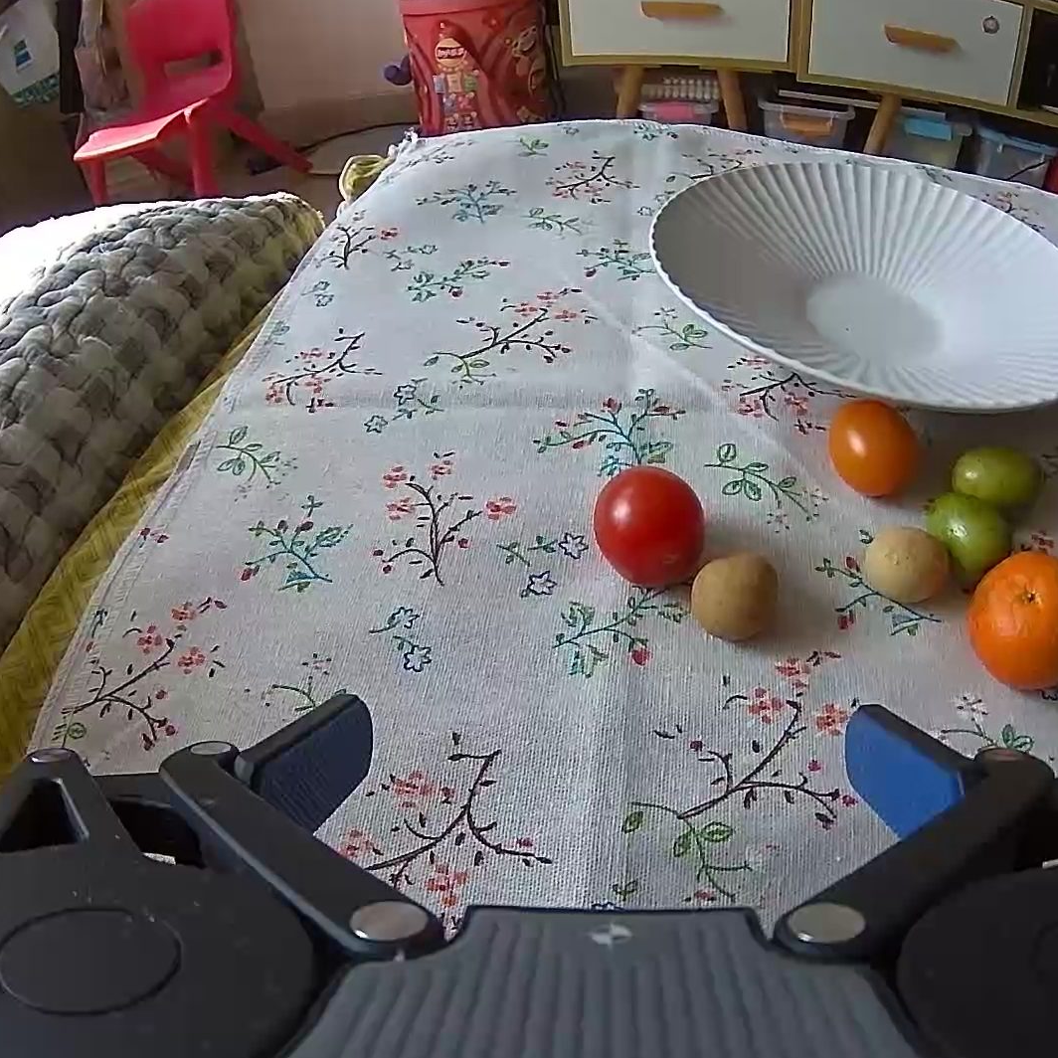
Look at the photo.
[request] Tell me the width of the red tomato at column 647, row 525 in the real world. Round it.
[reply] 3 cm
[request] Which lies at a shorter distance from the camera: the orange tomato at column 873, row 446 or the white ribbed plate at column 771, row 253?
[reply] The orange tomato
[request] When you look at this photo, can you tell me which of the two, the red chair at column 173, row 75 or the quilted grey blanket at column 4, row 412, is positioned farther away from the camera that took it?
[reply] The red chair
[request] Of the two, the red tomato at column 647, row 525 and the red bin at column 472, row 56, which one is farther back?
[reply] The red bin
